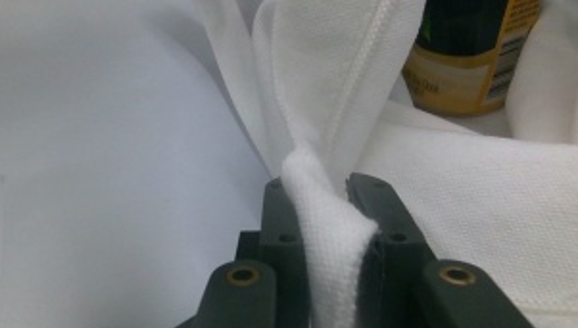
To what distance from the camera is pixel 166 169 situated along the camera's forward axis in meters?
0.18

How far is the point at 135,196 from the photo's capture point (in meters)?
0.17

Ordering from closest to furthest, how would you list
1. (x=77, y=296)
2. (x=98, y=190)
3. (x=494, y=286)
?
(x=494, y=286), (x=77, y=296), (x=98, y=190)

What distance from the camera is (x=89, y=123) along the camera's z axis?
0.677ft

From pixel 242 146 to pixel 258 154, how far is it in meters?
0.01

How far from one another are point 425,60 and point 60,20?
237 millimetres

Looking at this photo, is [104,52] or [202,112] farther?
[104,52]

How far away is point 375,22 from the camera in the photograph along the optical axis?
10.5cm

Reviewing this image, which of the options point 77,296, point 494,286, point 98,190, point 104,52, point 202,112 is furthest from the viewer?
point 104,52

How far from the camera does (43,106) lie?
0.22m

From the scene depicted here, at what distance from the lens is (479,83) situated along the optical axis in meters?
0.18

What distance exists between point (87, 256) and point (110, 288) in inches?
0.73

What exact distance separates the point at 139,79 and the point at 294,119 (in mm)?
138

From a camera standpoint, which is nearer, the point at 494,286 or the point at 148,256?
the point at 494,286

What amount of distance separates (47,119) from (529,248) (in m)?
0.21

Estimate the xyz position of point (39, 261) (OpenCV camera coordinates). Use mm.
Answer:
(-93, 36, 152)

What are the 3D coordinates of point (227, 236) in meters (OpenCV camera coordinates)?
(-0.023, 0.028, 0.157)

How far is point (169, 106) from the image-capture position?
0.21m

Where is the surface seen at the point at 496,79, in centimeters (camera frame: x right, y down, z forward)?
(9.1, -3.7, 18.4)

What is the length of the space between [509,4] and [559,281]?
0.11 m

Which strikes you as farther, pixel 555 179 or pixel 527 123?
pixel 527 123

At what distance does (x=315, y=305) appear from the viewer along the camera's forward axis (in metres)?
0.08

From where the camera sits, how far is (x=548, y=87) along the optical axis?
0.18m
